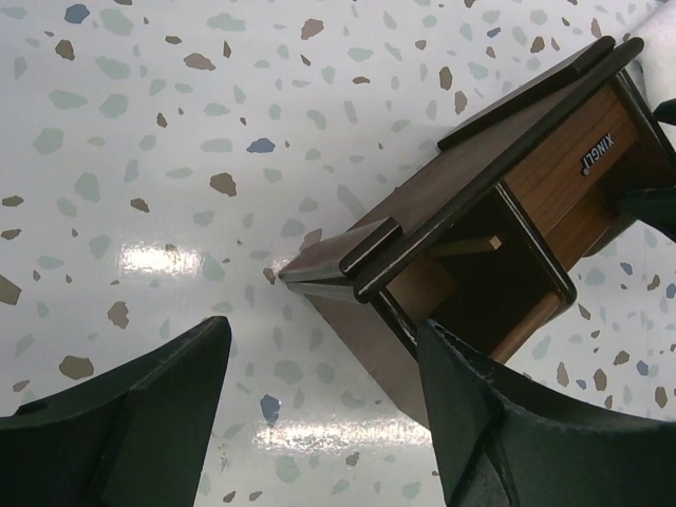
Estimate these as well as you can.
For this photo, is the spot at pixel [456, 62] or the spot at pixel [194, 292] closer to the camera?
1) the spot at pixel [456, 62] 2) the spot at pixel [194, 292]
2) the spot at pixel [194, 292]
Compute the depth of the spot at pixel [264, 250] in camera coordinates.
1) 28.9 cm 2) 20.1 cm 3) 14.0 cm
1) 28.9 cm
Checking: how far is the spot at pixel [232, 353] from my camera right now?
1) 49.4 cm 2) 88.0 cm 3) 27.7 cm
3) 27.7 cm
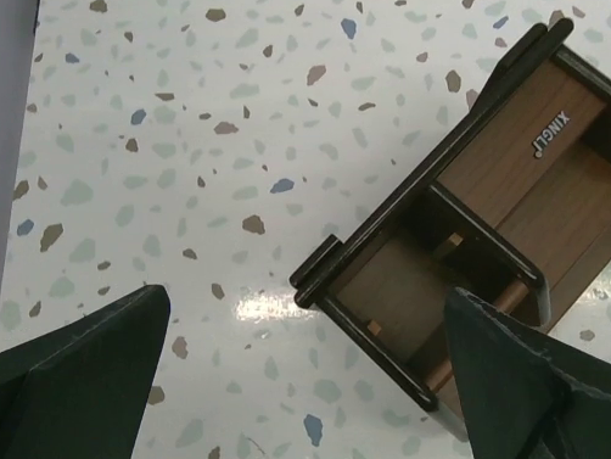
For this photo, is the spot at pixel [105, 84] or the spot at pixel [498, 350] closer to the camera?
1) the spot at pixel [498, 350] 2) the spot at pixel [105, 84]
1) the spot at pixel [498, 350]
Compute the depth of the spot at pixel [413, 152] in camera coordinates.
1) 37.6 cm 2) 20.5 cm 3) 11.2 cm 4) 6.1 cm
1) 37.6 cm
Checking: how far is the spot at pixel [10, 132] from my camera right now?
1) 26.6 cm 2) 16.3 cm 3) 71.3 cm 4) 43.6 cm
4) 43.6 cm
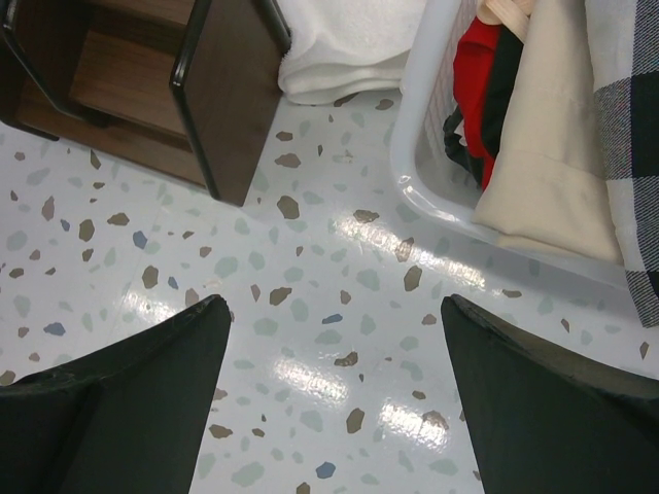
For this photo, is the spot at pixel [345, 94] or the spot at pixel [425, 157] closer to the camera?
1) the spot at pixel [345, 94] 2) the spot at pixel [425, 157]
2) the spot at pixel [425, 157]
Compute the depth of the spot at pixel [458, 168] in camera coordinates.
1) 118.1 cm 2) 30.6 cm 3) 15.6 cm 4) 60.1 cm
2) 30.6 cm
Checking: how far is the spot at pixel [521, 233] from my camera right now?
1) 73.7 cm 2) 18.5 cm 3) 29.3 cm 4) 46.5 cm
2) 18.5 cm
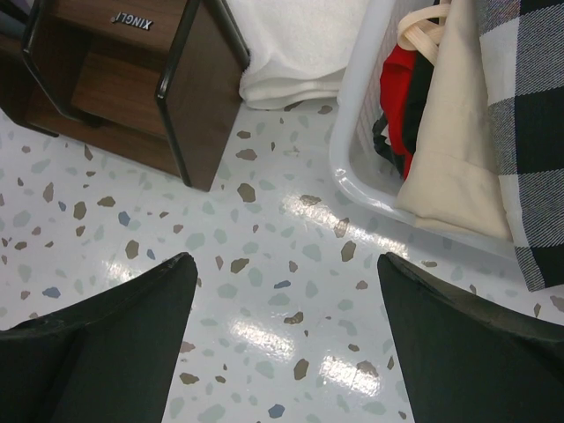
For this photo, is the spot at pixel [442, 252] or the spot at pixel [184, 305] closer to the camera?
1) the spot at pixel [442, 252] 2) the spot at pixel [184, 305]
2) the spot at pixel [184, 305]
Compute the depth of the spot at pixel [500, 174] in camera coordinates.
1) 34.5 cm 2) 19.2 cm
2) 19.2 cm
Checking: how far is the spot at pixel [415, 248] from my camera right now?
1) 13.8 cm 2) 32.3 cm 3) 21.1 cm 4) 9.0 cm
2) 32.3 cm
